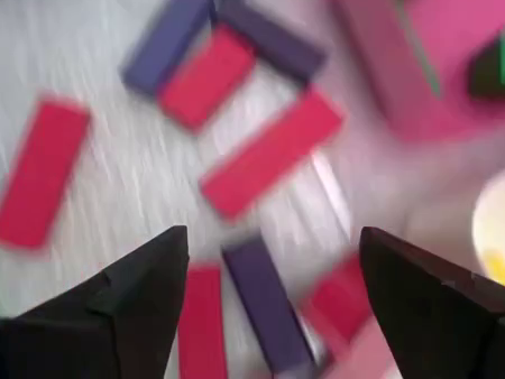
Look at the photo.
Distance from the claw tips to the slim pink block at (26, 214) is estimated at 16 cm.
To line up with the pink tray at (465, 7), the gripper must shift right.
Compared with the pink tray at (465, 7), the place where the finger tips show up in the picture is lower.
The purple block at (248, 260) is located 9 cm from the end effector's fingertips.
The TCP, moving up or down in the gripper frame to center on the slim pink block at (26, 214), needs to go 4 cm down.
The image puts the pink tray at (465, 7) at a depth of 24 cm.
